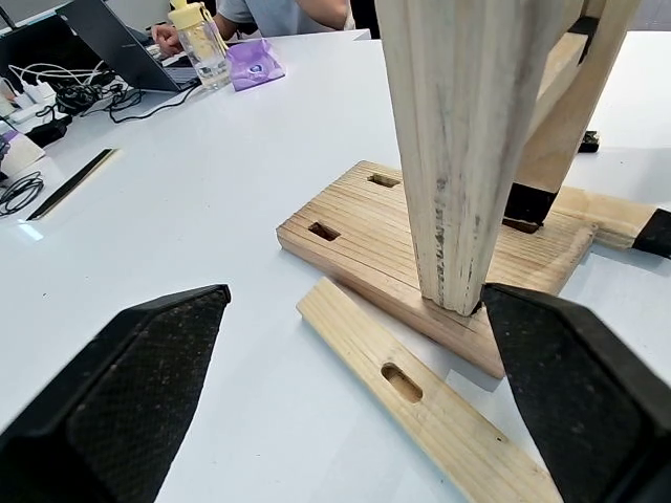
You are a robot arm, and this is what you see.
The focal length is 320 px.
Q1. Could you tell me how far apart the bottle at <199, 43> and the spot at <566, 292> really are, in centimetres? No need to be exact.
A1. My estimate is 84 centimetres.

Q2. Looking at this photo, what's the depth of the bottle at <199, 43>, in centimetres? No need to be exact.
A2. Estimated at 70 centimetres.

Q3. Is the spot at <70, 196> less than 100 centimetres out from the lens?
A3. yes

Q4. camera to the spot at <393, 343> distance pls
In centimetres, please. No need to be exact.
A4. 19 centimetres, roughly.

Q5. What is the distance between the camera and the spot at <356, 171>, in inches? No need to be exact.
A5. Around 13 inches.

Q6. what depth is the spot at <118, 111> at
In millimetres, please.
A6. Depth: 815 millimetres.

